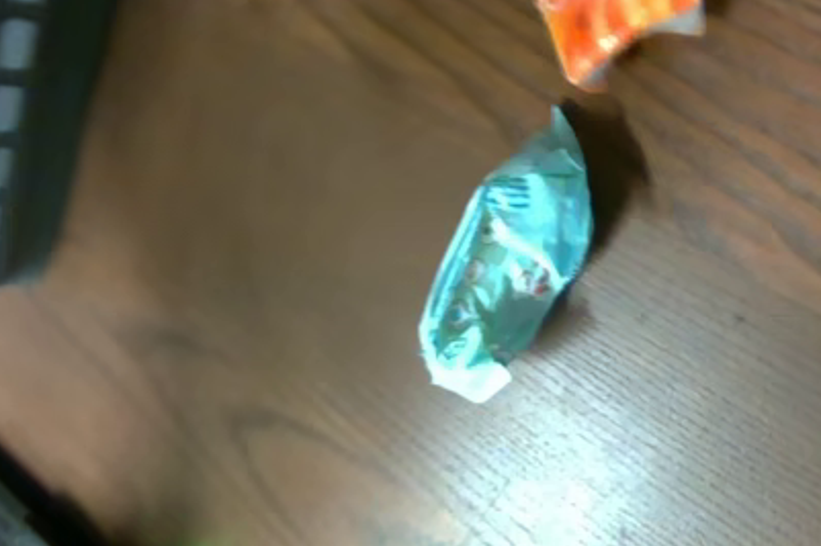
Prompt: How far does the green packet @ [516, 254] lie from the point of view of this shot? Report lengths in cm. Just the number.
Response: 26.1

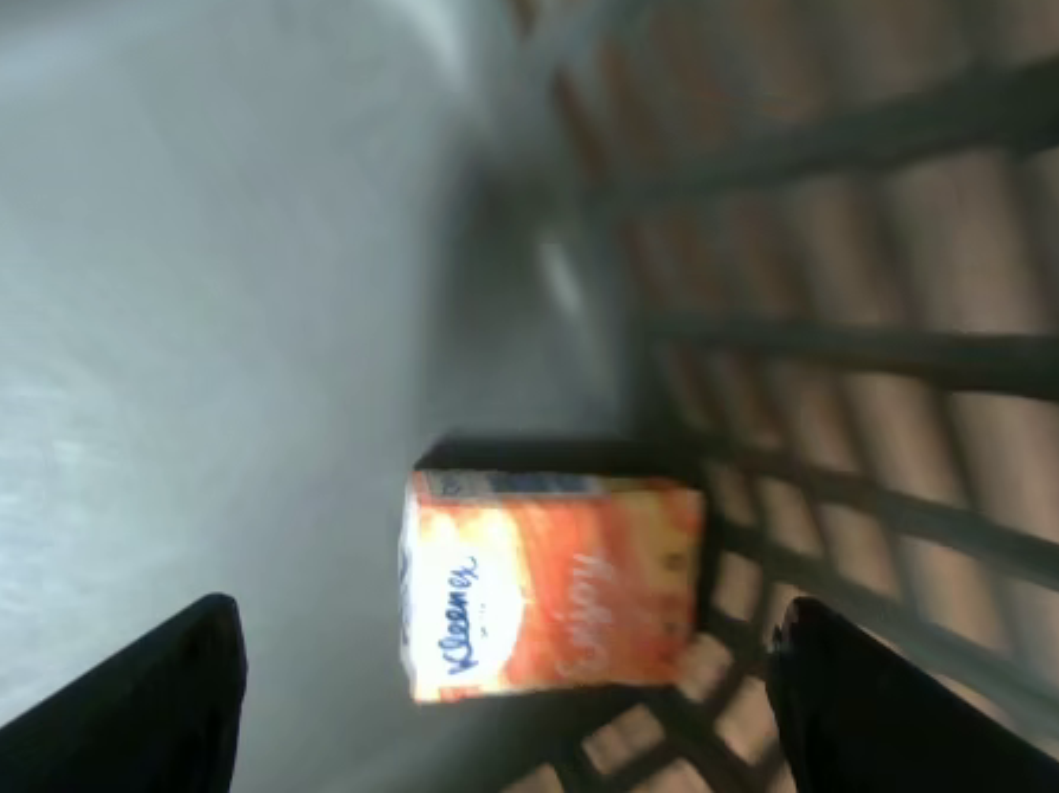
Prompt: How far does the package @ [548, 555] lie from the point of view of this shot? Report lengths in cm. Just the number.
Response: 19.3

